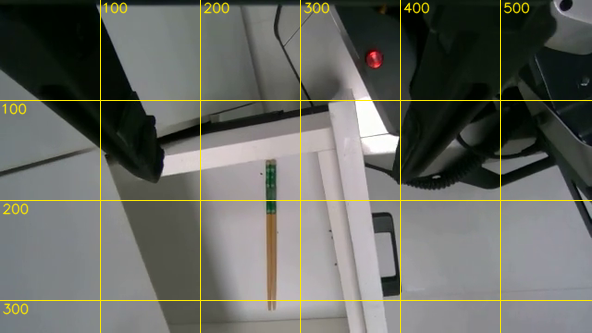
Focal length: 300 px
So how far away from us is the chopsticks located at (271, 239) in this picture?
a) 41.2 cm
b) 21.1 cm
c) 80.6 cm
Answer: a) 41.2 cm
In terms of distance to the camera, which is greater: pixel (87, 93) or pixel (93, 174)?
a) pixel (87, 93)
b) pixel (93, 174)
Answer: b) pixel (93, 174)
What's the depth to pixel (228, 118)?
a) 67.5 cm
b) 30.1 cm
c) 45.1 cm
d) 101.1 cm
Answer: c) 45.1 cm
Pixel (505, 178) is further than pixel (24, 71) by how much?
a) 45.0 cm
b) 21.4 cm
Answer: a) 45.0 cm
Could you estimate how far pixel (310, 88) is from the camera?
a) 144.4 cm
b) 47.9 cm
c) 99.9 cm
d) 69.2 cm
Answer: b) 47.9 cm
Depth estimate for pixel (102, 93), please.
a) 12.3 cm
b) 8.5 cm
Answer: b) 8.5 cm
